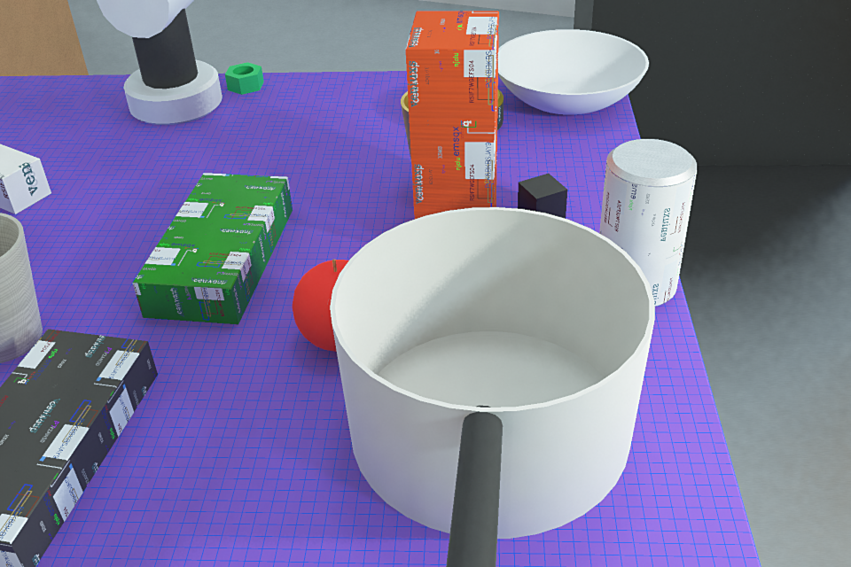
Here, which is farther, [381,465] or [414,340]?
[414,340]

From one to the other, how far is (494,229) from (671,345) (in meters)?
0.168

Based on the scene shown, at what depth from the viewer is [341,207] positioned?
0.864 metres

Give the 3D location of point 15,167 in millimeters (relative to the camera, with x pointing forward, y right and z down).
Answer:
(865, -389, -110)

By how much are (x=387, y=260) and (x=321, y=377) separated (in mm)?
110

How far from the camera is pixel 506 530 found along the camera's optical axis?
0.557m

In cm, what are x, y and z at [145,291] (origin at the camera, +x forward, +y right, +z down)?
(72.5, -22.3, 0.7)

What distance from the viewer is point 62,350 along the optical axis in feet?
2.175

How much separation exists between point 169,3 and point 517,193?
1.324 ft

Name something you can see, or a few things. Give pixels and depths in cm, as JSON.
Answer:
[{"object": "can", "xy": [650, 208], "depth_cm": 66.7}, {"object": "box", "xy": [453, 109], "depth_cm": 70.8}]

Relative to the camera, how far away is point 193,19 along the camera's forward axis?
3.499 m

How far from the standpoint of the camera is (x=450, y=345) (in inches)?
27.49

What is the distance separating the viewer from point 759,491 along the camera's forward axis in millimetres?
1630

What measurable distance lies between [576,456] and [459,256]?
192mm

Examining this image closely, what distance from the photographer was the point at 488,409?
491mm

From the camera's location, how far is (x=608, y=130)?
963mm

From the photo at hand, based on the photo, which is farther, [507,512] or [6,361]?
[6,361]
